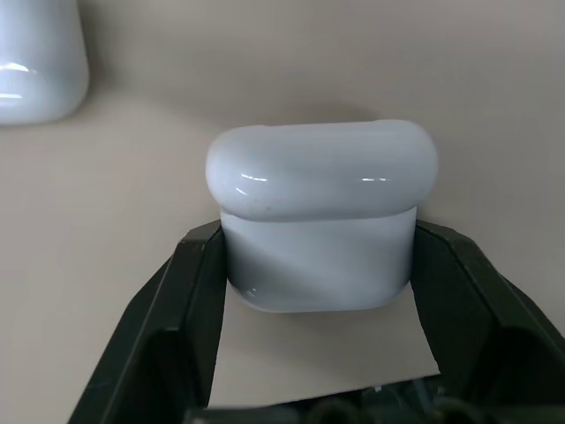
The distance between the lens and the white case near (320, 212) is 3.0 inches.
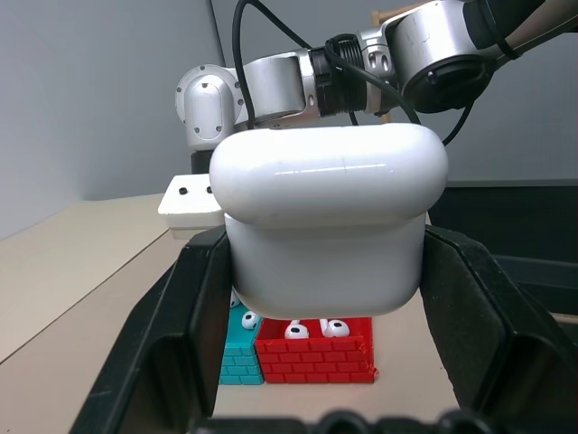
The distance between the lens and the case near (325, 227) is 3.2 inches.
